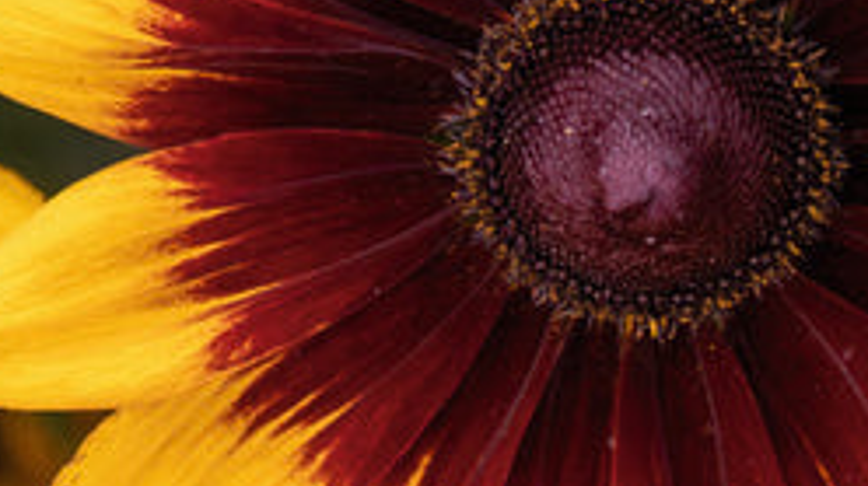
What's the range from the camera to the rudbeckia flower @ 631,127? Use centimetres.
Estimated at 23.6 centimetres.

